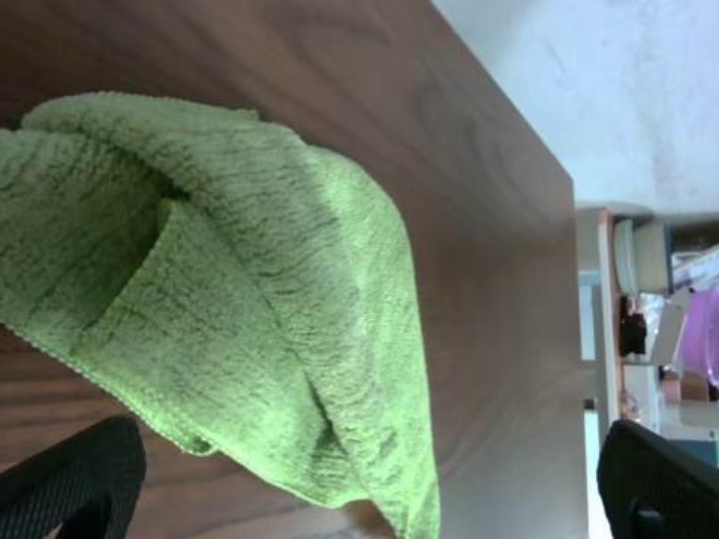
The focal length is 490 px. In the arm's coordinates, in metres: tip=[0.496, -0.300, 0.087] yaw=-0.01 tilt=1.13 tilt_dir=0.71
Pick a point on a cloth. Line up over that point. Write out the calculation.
Cloth: at (174, 241)
Going straight down, the gripper lands at: (94, 411)
Gap right in the picture ≈ -0.007 m (measured in the arm's xy plane; from this camera angle, the point appears right of the landing spot)
Gap up in the picture ≈ 0.046 m
Picture right, in the arm's axes = (cos(yaw), sin(yaw)) = (cos(-0.01), sin(-0.01)) = (1.000, -0.010)
Picture up, in the arm's axes = (-sin(yaw), cos(yaw)) = (0.010, 1.000)
Move = gap right · picture right + gap up · picture up = -0.007 · (1.000, -0.010) + 0.046 · (0.010, 1.000) = (-0.007, 0.046) m
Target = tip + move = (0.496, -0.300) + (-0.007, 0.046) = (0.489, -0.254) m
Distance to move = √((-0.007)² + 0.046²) = 0.047 m
Lined up to begin with (within 0.02 m)? 0.047 ≥ 0.02, so no
